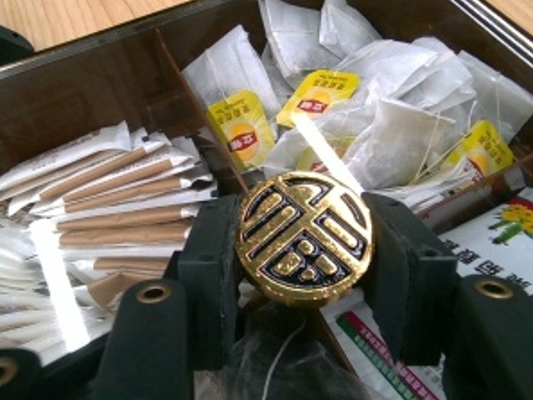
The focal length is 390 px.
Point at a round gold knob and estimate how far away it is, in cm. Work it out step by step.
Pixel: (304, 235)
Edges: (305, 171), (305, 302)
Span in pixels = 302 - 171 = 131 px
Real span: about 3.1 cm
Distance from the camera = focal length * real span / span in pixels = 390 * 3.1 / 131 = 9.2 cm
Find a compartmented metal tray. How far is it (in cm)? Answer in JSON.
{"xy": [63, 81], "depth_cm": 16.4}
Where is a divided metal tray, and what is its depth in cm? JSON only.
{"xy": [512, 51], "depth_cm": 15.6}
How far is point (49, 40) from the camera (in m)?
0.25
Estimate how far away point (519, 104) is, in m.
0.16
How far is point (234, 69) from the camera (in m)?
0.17
